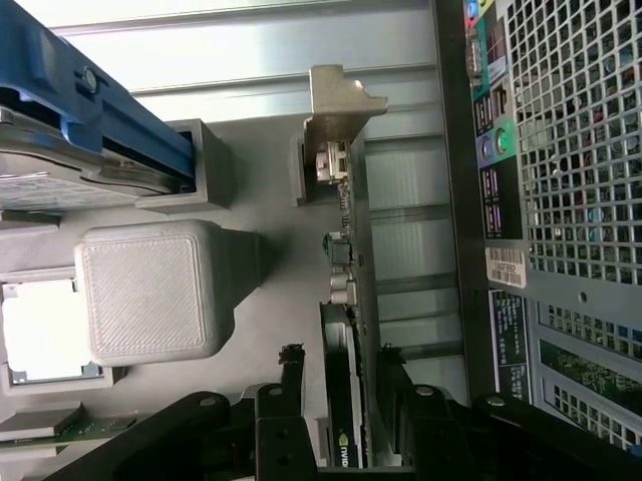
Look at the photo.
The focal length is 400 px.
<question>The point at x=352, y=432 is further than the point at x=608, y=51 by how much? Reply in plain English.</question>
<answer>The range offset of the point at x=352, y=432 beyond the point at x=608, y=51 is 2.9cm.</answer>
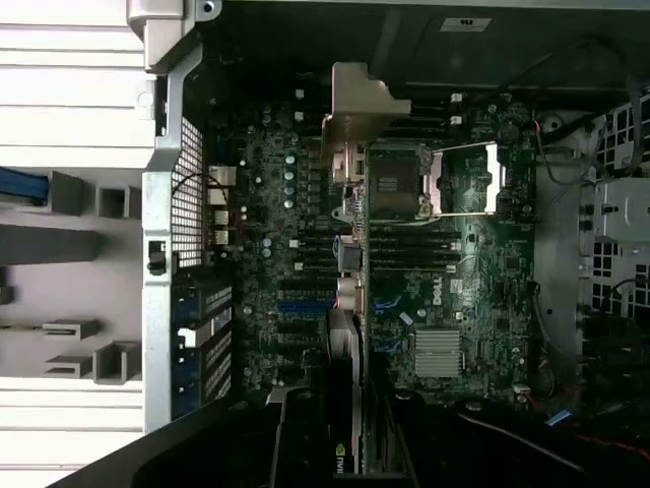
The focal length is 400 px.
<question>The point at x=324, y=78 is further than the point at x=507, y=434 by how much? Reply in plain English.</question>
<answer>The range offset of the point at x=324, y=78 beyond the point at x=507, y=434 is 27.7cm.</answer>
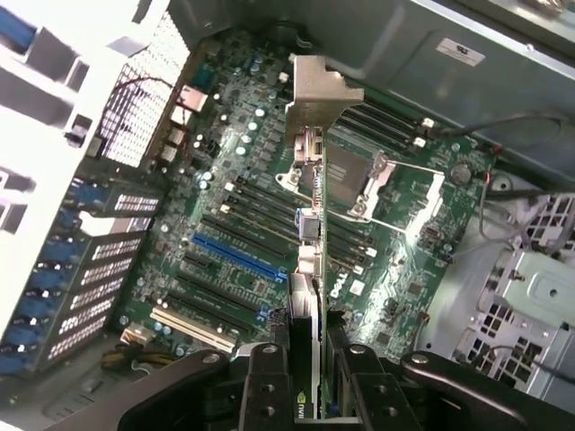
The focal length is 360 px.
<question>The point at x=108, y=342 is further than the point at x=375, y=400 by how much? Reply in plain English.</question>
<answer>The range offset of the point at x=108, y=342 beyond the point at x=375, y=400 is 25.2cm.</answer>
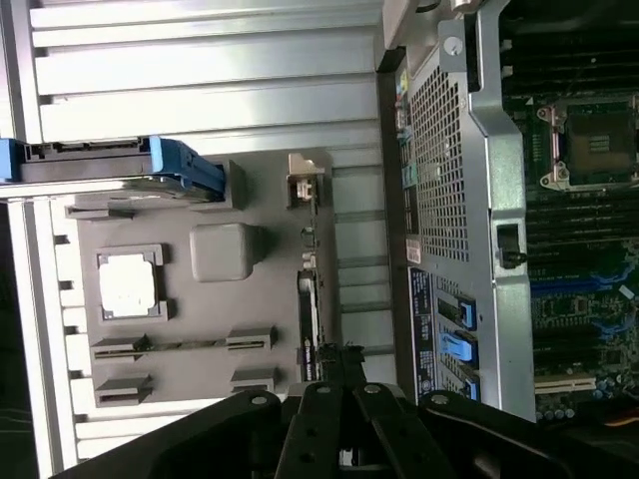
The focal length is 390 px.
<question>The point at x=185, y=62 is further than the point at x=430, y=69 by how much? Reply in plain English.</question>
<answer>The range offset of the point at x=185, y=62 beyond the point at x=430, y=69 is 9.7cm.</answer>
